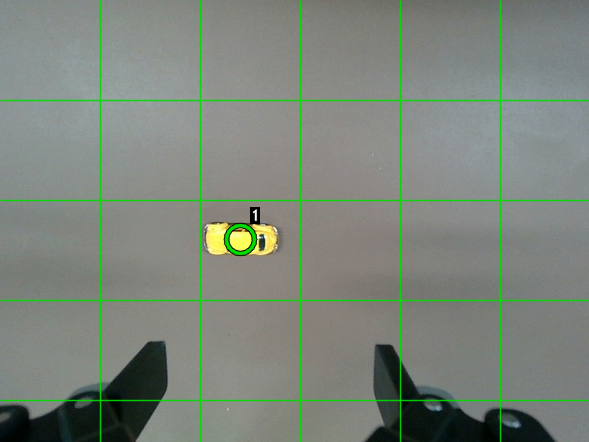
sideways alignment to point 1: 6.6 centimetres left
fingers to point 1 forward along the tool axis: 34.8 centimetres
